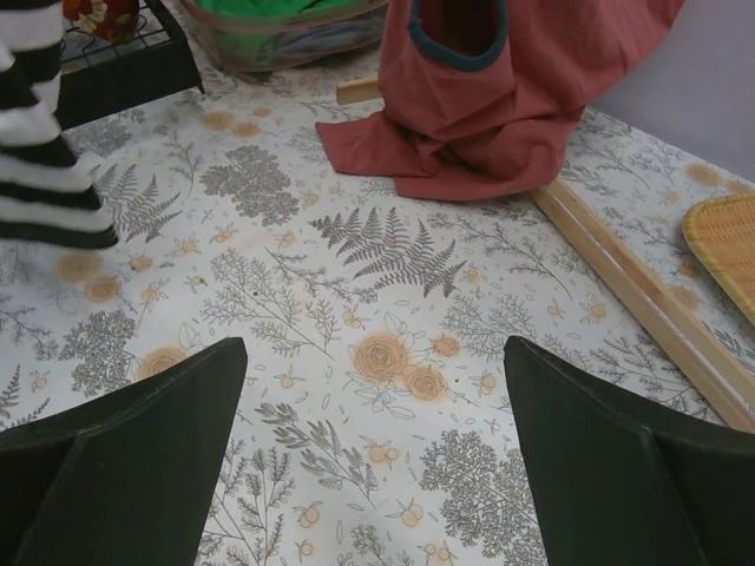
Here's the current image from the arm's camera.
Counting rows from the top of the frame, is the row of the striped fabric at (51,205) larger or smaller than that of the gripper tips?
smaller

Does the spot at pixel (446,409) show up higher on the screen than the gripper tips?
no

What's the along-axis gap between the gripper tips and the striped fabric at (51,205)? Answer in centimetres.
15.6 cm

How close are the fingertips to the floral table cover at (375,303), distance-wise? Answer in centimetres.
26.2 cm

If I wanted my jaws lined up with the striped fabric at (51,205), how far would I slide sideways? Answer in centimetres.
21.7 cm left

